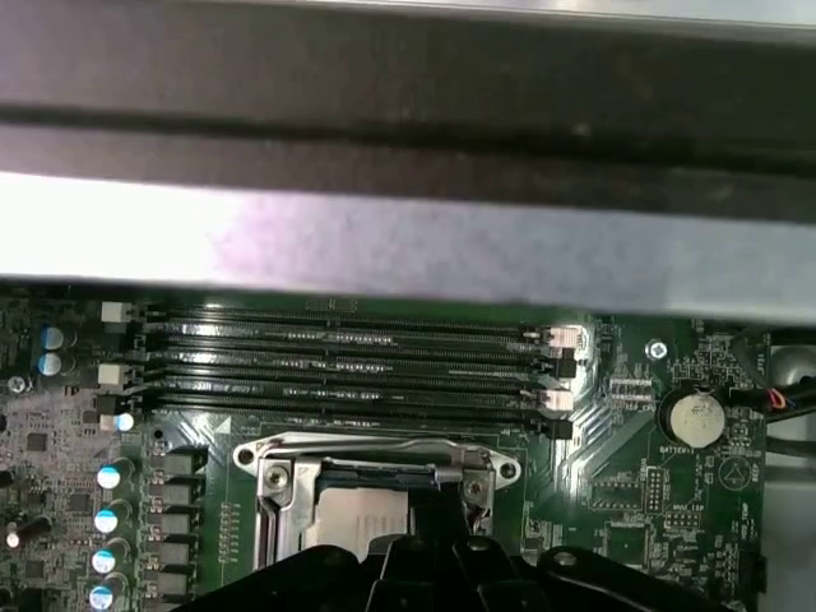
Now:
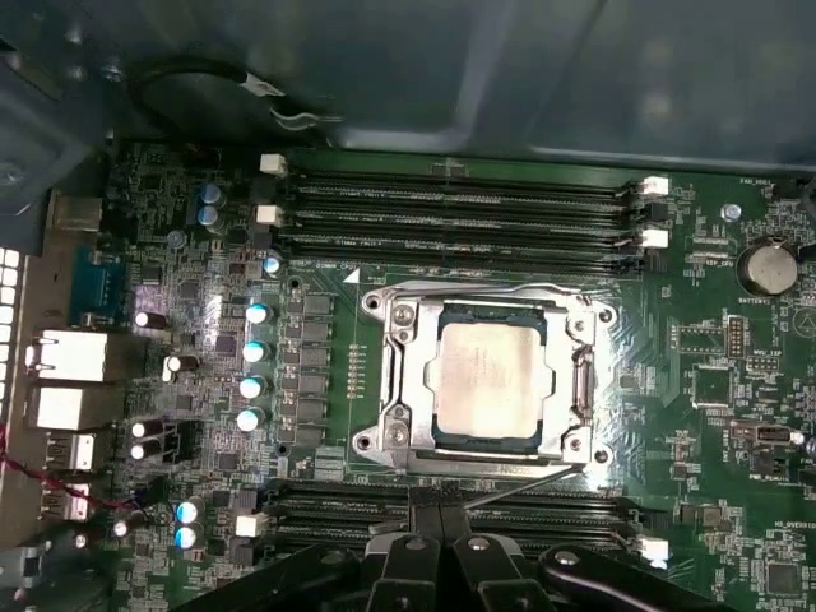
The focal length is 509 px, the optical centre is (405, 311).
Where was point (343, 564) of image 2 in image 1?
on the gripper
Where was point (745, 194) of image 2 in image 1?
[673, 329]
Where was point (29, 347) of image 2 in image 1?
out of view
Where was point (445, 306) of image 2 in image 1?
[324, 466]
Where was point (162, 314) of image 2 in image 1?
[7, 470]
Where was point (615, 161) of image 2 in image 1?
hidden
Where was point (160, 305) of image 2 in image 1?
[4, 459]
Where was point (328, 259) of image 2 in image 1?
[195, 407]
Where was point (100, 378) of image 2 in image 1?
out of view
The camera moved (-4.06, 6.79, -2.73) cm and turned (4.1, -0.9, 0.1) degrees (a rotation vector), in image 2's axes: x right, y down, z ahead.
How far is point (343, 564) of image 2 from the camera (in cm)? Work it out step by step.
Same point in image 1: it moves with the camera, so can't triangulate
Depth by eye ~ 10.3 cm
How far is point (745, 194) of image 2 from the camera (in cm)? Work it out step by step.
Same point in image 1: (673, 329)
Lens distortion: small
Corrected for the turn = (673, 329) rotated by (-4.1, 0.9, -0.1) degrees = (685, 365)
Shift in y = 365 - 194 = 171 px
Pixels from centre = 365 - 311 = 54 px
Depth = (focal length * move down - pixels from centre * move ahead) / shift = (509 * 6.79 - 54 * (-2.73)) / 171 = (3456.11 - (-147.42)) / 171 = 3603.53 / 171 = 21.1 cm
